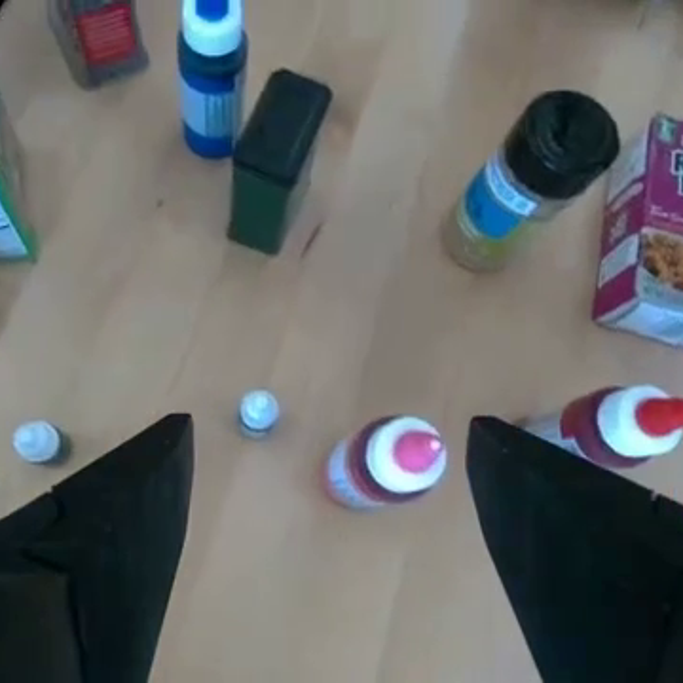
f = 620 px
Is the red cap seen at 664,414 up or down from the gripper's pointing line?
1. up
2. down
2
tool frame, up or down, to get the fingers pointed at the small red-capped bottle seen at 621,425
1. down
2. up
1
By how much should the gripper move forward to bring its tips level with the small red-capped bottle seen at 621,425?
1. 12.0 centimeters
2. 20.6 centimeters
1
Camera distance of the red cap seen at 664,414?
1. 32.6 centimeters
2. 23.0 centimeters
2
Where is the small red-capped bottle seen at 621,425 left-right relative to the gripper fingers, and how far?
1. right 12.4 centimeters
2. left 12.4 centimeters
1
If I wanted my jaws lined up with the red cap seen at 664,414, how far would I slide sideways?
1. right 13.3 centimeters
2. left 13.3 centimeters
1
